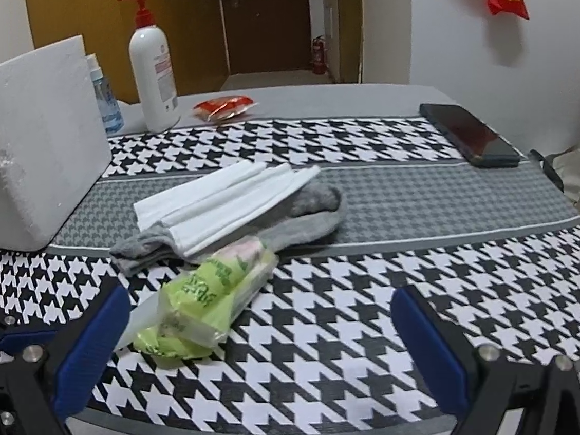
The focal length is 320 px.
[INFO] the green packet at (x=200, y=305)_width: 0.035 metres
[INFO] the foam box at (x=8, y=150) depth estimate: 0.186 metres
